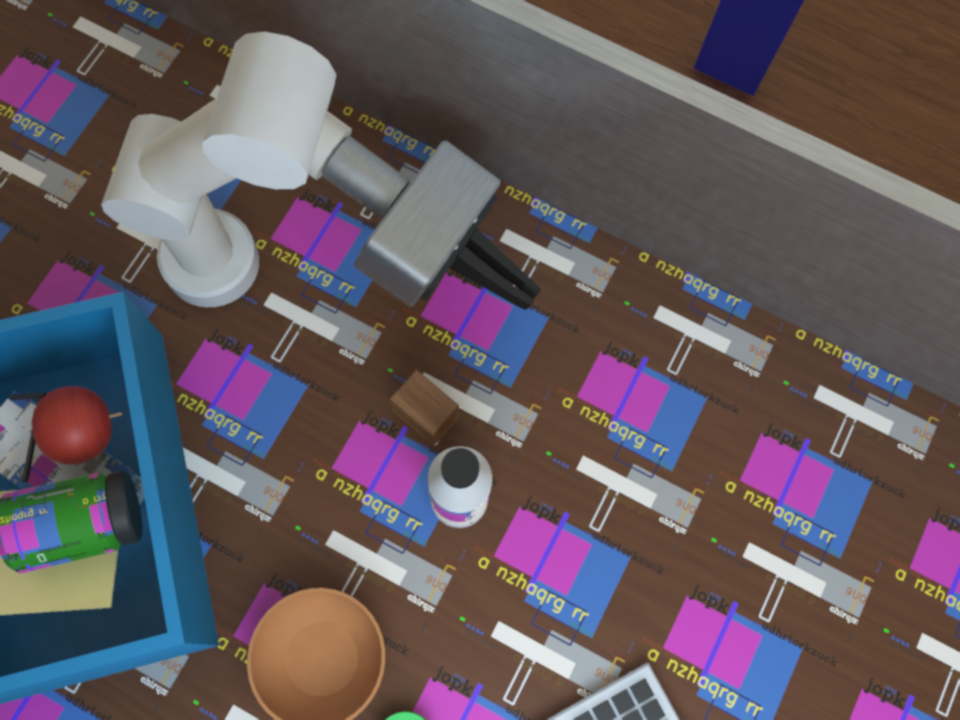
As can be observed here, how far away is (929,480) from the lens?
0.944m

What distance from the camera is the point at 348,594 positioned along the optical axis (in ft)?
2.957

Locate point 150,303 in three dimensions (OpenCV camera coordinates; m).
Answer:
(-0.323, -0.055, 0.977)

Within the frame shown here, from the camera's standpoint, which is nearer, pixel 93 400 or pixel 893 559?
pixel 93 400

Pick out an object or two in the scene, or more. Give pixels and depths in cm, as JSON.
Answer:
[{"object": "hex key", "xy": [32, 439], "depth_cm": 83.9}, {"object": "bowl", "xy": [316, 657], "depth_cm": 88.1}]

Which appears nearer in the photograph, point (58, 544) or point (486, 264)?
point (58, 544)

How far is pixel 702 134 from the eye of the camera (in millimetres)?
780

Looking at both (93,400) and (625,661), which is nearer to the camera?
(93,400)

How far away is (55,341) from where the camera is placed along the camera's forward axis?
887mm

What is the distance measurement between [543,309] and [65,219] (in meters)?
0.488

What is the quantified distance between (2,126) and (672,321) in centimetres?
71.5

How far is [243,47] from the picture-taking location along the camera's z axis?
649 millimetres

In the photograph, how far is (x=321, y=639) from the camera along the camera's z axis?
0.885 metres

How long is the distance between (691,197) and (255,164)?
395 millimetres

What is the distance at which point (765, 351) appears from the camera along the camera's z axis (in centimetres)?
97.8

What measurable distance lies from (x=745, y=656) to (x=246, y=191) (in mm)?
658

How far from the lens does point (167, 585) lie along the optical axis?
30.83 inches

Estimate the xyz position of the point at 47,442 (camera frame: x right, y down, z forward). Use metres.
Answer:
(-0.347, 0.066, 0.799)
